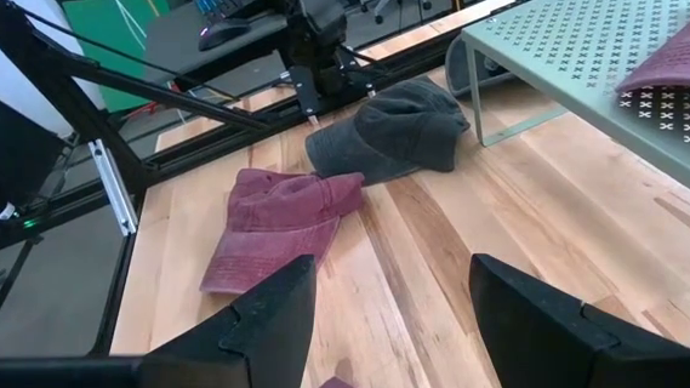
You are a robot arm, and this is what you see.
* **point [397, 309] z-depth:** 14.5 in
* **point [463, 79] compared to the maroon hat @ [275, 220], nearer:** The maroon hat @ [275, 220]
* **point [448, 182] distance from lens:** 18.4 in
